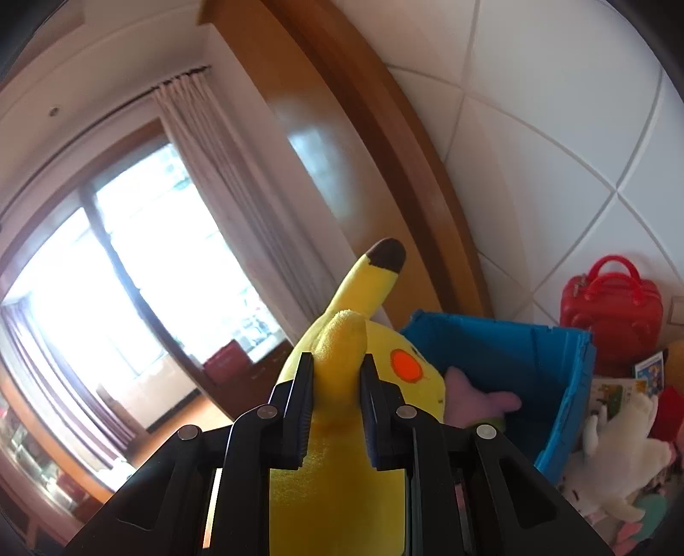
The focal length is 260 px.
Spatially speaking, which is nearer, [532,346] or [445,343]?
[532,346]

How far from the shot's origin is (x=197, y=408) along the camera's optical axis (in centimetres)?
315.6

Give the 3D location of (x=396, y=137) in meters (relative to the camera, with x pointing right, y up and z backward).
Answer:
(0.145, 0.379, -0.555)

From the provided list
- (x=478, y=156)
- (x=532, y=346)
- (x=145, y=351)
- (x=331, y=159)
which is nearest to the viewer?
(x=532, y=346)

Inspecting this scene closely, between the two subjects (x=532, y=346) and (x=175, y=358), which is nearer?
(x=532, y=346)

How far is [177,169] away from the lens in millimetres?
1255

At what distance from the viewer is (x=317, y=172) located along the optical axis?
0.792 meters

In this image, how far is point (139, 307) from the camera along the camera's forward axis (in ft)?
3.665

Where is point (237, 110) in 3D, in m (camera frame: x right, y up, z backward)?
(-0.556, 1.011, -1.130)

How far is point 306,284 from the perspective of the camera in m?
1.485

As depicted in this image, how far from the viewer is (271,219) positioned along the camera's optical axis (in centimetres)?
134.6

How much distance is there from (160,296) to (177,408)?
297.1 centimetres

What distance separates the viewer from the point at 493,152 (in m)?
0.483

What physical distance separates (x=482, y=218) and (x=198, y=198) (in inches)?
57.15

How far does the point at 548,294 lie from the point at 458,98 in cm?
57.6

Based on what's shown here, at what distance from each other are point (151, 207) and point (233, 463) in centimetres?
165.3

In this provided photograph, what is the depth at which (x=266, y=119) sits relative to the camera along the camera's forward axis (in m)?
1.046

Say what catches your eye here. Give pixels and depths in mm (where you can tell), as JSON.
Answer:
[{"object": "pink toy", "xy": [479, 400], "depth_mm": 490}, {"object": "blue bin", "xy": [569, 385]}]
